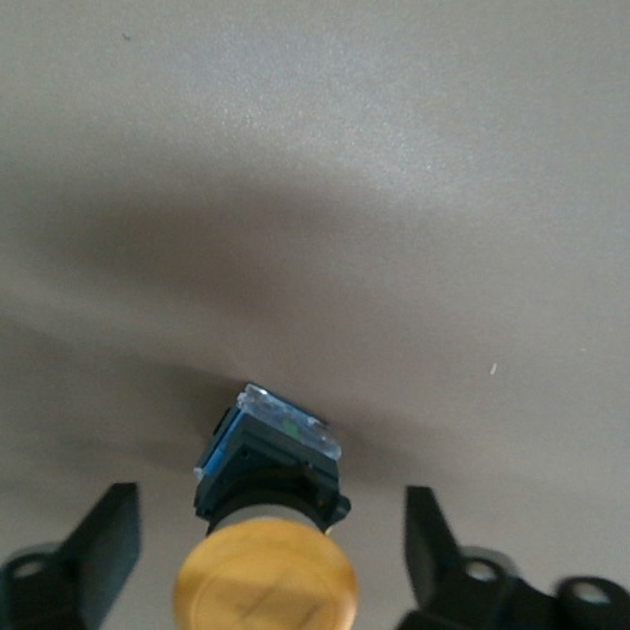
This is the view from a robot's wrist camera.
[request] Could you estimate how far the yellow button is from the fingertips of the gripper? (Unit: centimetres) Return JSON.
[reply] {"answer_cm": 5.6}
